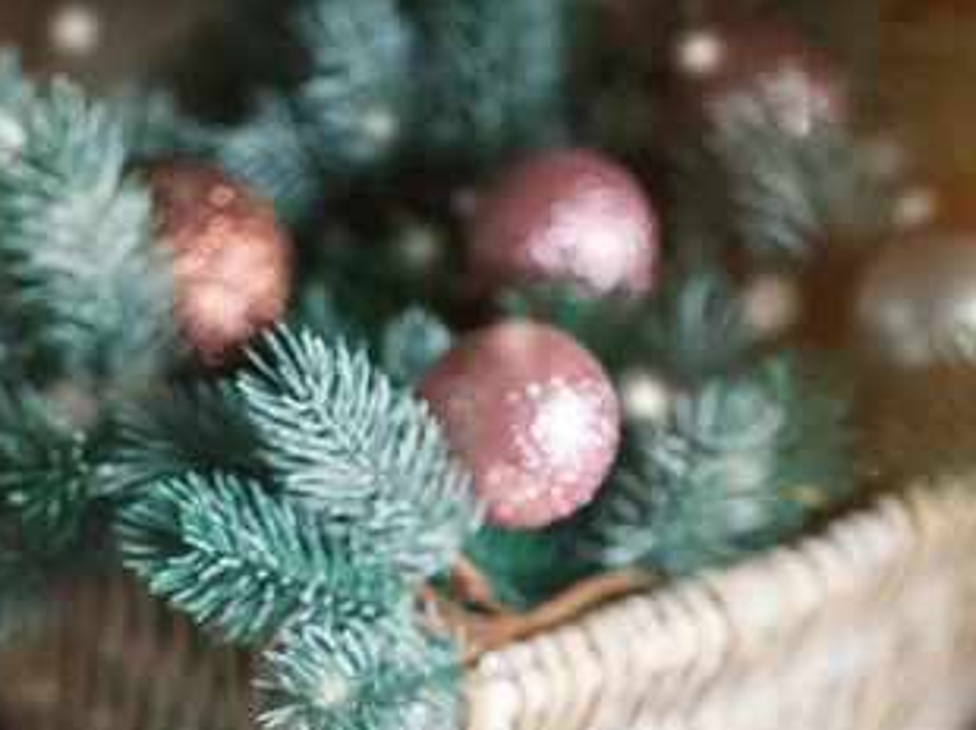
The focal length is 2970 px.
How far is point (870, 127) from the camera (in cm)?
107.4
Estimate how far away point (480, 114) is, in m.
1.04
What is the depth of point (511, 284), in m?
0.98
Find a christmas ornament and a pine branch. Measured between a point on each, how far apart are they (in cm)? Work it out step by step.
Christmas ornament: at (218, 253), depth ≈ 95.0 cm
Pine branch: at (83, 243), depth ≈ 92.4 cm
Gap across the image ≈ 4.1 cm
Depth gap = 95.0 - 92.4 = 2.6 cm
Straight-line distance = √(gap across the image² + depth gap²) = √(4.1² + 2.6²) = 4.9 cm
